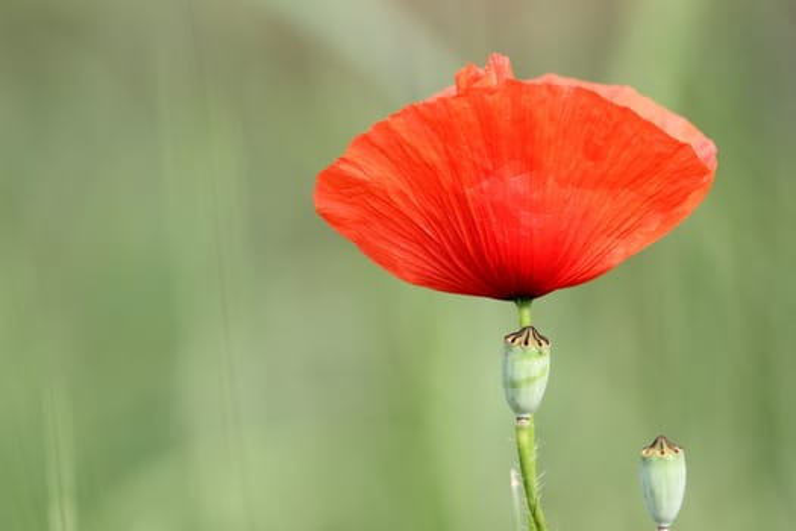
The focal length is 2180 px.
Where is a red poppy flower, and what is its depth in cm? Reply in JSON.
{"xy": [516, 182], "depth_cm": 39.7}
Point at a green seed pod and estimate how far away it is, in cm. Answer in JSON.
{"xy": [525, 369], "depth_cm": 38.2}
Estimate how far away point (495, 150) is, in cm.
39.0
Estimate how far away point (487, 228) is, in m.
0.402
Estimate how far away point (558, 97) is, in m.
0.387
